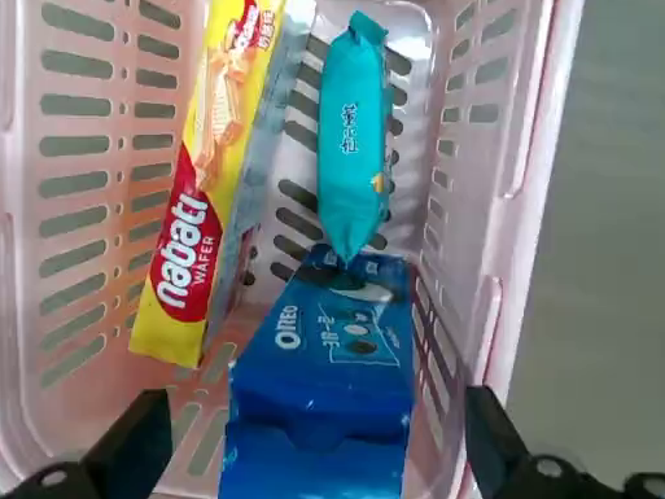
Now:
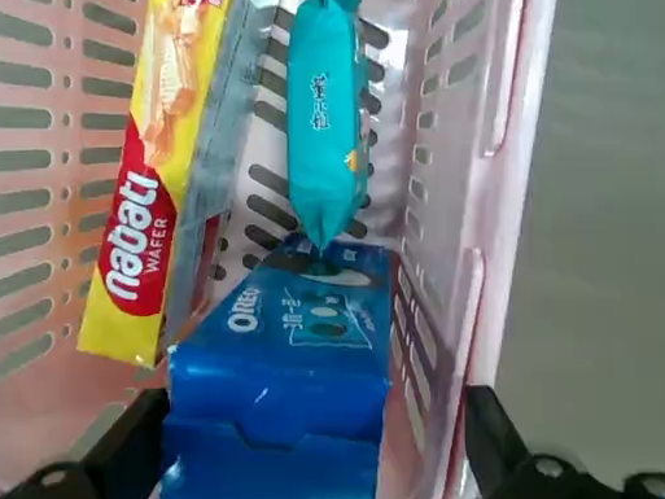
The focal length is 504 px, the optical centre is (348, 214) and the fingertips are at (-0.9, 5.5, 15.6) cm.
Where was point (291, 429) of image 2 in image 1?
[331, 434]
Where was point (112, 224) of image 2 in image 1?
[164, 240]
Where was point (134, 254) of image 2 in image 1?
[183, 267]
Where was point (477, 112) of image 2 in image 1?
[498, 156]
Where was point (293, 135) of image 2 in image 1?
[323, 157]
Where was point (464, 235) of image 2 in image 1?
[484, 264]
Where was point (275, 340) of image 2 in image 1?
[317, 357]
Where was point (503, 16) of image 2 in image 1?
[524, 77]
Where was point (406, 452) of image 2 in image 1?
[425, 450]
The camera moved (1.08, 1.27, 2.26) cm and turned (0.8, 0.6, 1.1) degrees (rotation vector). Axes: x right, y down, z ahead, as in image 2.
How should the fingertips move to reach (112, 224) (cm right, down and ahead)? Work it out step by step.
In image 1: (164, 240)
Lens distortion: small
Corrected for the turn = (164, 240) rotated by (-0.8, -0.6, -1.1) degrees = (158, 251)
Shift in x = 158 - 112 = 46 px
Pixels from centre = 158 - 348 = -190 px
Depth = (focal length * move right - pixels from centre * move ahead) / shift = (504 * 1.08 - (-190) * 2.26) / 46 = (544.32 - (-429.4)) / 46 = 973.72 / 46 = 21.2 cm
Right of the camera = (x - centre x) * depth / focal length = (112 - 348) * 21.2 / 504 = -9.9 cm
Down from the camera = (y - centre y) * depth / focal length = (224 - 214) * 21.2 / 504 = 0.4 cm
From the fingertips = (right, down, depth) - fingertips = (-9.9, 0.4, 21.2) - (-0.9, 5.5, 15.6) = (-9.0, -5.1, 5.6) cm
If I closed now, would that point be between the fingertips? no
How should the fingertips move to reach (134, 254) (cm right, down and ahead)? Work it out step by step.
In image 1: (183, 267)
Lens distortion: small
Corrected for the turn = (183, 267) rotated by (-0.8, -0.6, -1.1) degrees = (178, 278)
Shift in x = 178 - 134 = 44 px
Pixels from centre = 178 - 348 = -170 px
Depth = (focal length * move right - pixels from centre * move ahead) / shift = (504 * 1.08 - (-170) * 2.26) / 44 = (544.32 - (-384.2)) / 44 = 928.52 / 44 = 21.1 cm
Right of the camera = (x - centre x) * depth / focal length = (134 - 348) * 21.1 / 504 = -9.0 cm
Down from the camera = (y - centre y) * depth / focal length = (254 - 214) * 21.1 / 504 = 1.7 cm
From the fingertips = (right, down, depth) - fingertips = (-9.0, 1.7, 21.1) - (-0.9, 5.5, 15.6) = (-8.1, -3.8, 5.5) cm
If I closed now, would that point be between the fingertips? no
